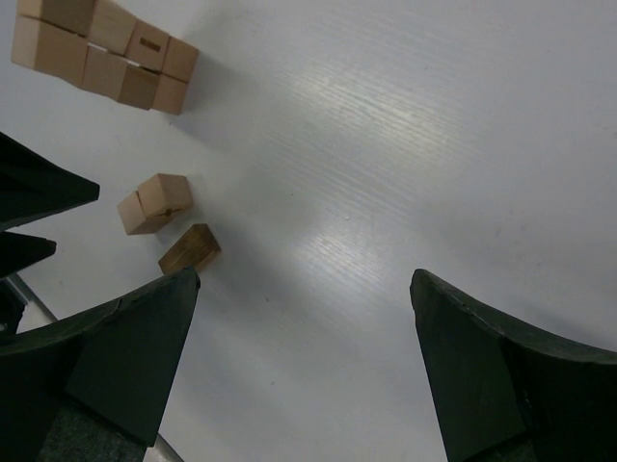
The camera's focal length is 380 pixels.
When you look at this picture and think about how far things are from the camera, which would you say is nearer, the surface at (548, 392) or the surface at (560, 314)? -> The surface at (548, 392).
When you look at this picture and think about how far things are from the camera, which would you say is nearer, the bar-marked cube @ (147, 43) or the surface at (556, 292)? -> The surface at (556, 292).
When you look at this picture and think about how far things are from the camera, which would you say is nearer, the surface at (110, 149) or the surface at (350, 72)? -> The surface at (350, 72).
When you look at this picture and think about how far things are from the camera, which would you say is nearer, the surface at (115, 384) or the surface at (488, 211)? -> The surface at (115, 384).
